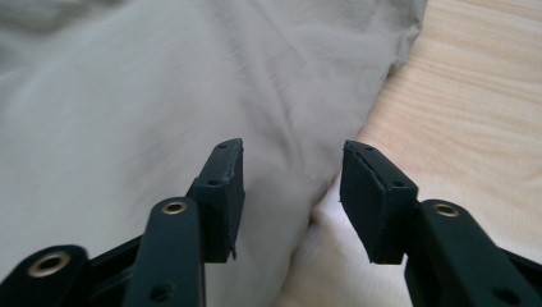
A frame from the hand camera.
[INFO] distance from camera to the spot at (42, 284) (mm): 50
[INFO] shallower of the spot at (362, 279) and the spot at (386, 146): spot at (362, 279)
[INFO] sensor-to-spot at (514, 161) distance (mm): 135
